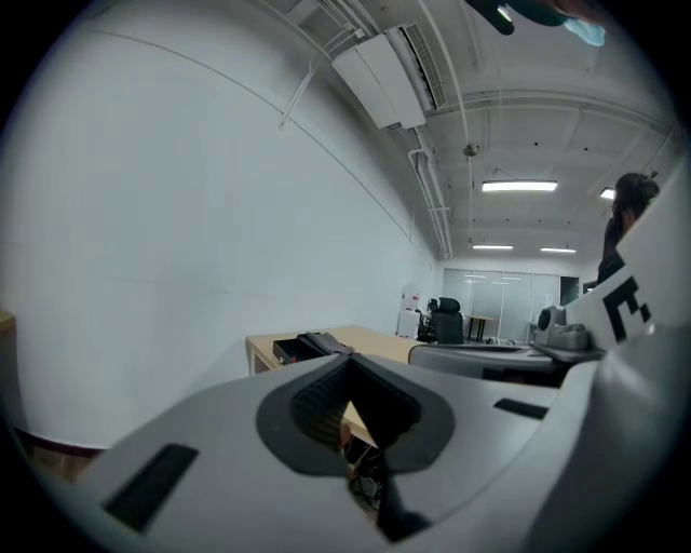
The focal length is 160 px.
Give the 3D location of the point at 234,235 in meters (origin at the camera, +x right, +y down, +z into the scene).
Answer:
(-0.548, -0.203, 0.690)

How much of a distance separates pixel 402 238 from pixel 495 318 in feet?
14.795

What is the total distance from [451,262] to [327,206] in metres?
5.082

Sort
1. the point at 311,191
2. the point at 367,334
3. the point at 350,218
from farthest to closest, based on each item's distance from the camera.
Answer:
the point at 350,218 > the point at 367,334 > the point at 311,191

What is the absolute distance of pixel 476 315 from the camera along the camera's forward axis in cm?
427.8

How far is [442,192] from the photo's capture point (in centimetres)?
218.8

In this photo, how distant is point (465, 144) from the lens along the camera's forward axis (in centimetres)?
171.3

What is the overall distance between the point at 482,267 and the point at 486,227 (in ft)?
4.312

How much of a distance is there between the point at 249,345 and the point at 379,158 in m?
2.282

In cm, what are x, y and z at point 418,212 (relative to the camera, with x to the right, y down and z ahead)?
(146.8, -135.0, 307.1)

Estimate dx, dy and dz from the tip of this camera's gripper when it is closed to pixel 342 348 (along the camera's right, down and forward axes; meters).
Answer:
(-0.026, 0.237, 0.524)

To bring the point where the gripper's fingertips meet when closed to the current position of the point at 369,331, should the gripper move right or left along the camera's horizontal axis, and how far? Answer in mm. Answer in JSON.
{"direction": "right", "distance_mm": 181}

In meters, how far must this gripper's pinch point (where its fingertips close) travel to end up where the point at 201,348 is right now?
0.889

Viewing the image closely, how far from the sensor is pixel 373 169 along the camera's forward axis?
163.7 cm

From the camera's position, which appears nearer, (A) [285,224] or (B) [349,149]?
(A) [285,224]

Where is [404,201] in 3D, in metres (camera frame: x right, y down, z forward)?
(0.920, -1.229, 2.404)

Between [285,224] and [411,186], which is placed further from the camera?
[411,186]

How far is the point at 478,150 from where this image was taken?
138.7 cm

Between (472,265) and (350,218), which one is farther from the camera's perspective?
(472,265)

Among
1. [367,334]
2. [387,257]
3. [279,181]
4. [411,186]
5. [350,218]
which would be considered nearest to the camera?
[279,181]

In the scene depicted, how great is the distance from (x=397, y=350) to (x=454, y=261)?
16.662 ft

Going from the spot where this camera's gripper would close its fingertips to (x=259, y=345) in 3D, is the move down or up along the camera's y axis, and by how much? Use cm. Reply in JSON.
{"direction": "down", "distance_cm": 26.9}

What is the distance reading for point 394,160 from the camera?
2.103 m

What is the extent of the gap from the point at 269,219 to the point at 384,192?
1.586 m

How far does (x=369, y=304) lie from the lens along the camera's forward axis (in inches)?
70.11

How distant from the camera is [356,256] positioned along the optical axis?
1.512m

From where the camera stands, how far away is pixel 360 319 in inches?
64.44
